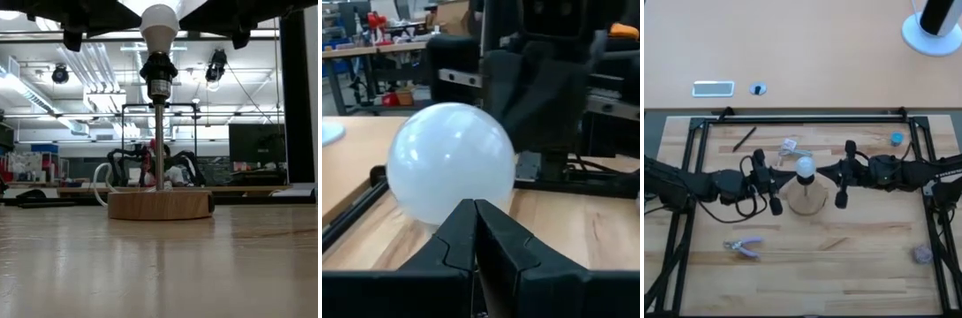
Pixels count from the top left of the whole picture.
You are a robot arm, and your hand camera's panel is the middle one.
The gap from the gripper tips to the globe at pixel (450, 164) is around 0.8 in.
